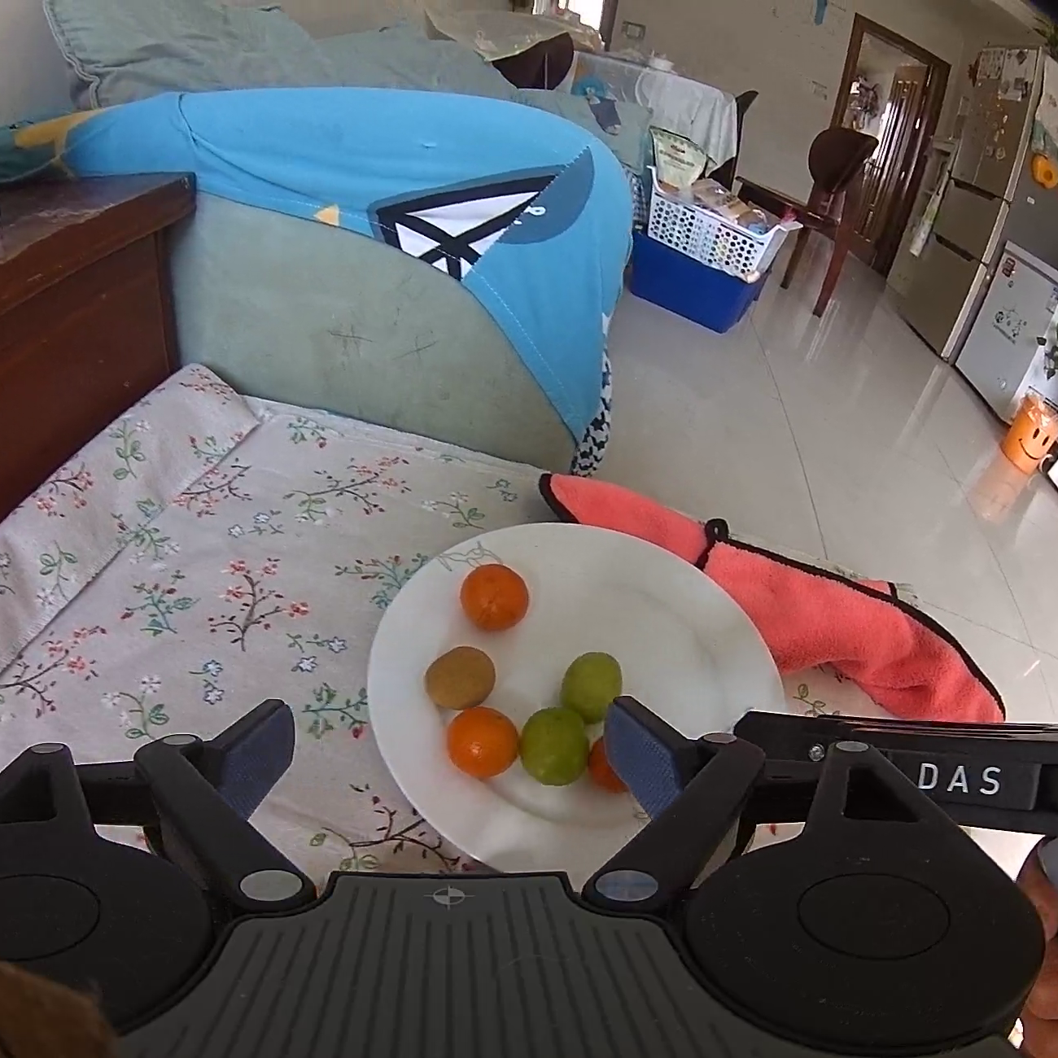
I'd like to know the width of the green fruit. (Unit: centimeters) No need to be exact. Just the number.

3

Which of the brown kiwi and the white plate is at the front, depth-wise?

brown kiwi

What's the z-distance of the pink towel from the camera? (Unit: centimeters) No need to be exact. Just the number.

30

